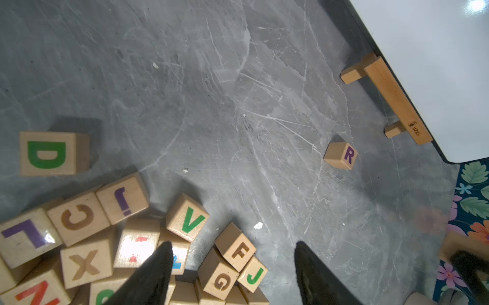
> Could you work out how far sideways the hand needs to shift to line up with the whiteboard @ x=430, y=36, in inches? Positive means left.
-9.7
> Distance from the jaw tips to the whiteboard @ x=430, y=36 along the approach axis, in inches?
7.6
